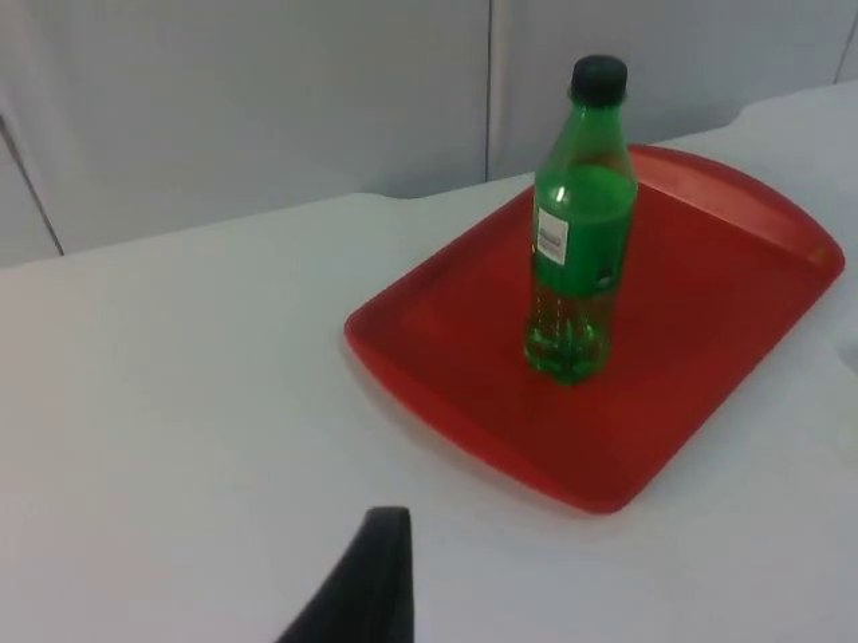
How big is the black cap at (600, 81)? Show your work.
Actual size: about 2.8 cm
Edge pixels: (573, 81), (626, 81)
Apparent size = 626 - 573 = 53 px
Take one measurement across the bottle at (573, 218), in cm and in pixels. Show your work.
Actual size: about 5.7 cm
Edge pixels: (533, 216), (630, 221)
Apparent size = sqrt((630 - 533)^2 + (221 - 216)^2) = 97 px
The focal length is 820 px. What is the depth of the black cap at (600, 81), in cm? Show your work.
Distance = focal length * actual size / apparent size = 820 * 2.8 / 53 = 43.3 cm
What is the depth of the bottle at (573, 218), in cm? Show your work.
Distance = focal length * actual size / apparent size = 820 * 5.7 / 97 = 48.2 cm
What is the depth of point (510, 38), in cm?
71.8
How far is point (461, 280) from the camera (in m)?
0.682
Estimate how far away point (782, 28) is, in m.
0.814
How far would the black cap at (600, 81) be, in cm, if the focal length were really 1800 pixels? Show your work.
Distance = focal length * actual size / apparent size = 1800 * 2.8 / 53 = 95.1 cm
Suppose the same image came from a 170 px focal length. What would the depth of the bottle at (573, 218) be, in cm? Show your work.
Distance = focal length * actual size / apparent size = 170 * 5.7 / 97 = 10.0 cm
